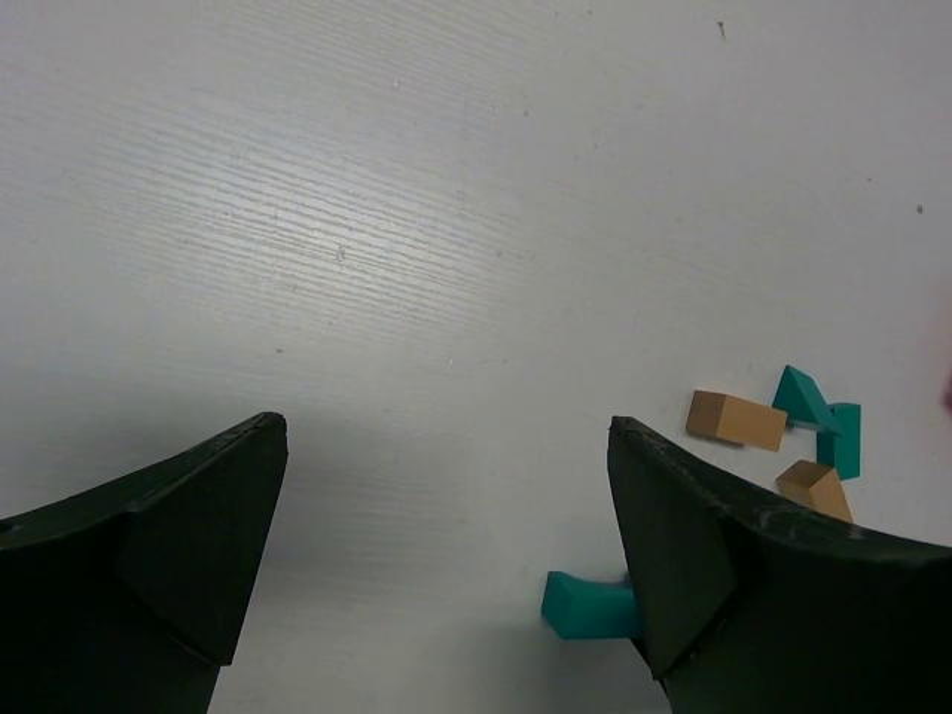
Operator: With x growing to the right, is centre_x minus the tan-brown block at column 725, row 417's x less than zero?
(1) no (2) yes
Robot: (2) yes
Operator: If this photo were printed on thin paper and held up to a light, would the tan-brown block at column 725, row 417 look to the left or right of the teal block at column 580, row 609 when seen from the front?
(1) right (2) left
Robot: (1) right
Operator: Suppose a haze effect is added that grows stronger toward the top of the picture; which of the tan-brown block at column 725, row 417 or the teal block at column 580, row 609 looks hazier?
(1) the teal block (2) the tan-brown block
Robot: (2) the tan-brown block
